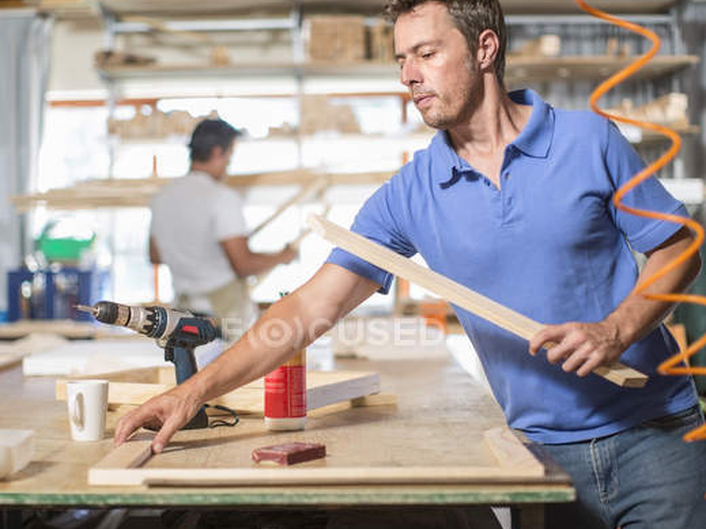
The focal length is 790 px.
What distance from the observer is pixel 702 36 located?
587cm

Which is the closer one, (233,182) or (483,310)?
(483,310)

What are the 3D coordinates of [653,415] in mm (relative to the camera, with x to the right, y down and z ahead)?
(553, 278, 1475)

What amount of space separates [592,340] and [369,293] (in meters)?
0.55

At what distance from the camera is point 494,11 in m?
1.57

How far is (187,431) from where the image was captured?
1.50 meters

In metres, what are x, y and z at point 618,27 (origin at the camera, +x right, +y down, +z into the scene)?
(1.87, -1.67, 5.61)

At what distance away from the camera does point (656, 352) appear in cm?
150

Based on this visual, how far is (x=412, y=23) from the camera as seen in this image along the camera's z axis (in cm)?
154

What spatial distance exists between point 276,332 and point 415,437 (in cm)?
33

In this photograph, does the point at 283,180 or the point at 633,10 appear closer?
the point at 283,180

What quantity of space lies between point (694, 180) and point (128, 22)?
4048mm

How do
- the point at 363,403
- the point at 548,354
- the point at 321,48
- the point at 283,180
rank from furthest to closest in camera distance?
the point at 321,48
the point at 283,180
the point at 363,403
the point at 548,354

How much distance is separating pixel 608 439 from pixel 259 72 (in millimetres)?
4587

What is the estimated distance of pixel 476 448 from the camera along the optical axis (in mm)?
1345

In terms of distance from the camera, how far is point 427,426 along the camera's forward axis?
1548mm

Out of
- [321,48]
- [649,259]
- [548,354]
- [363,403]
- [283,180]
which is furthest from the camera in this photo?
[321,48]

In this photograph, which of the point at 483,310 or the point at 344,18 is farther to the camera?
the point at 344,18

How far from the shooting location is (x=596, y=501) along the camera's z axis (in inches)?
58.3

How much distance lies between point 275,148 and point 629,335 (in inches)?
180

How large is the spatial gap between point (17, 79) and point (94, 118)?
2.07 ft

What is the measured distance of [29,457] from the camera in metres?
1.23

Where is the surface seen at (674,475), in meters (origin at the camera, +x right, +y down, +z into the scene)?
(0.58, 0.38, 1.45)
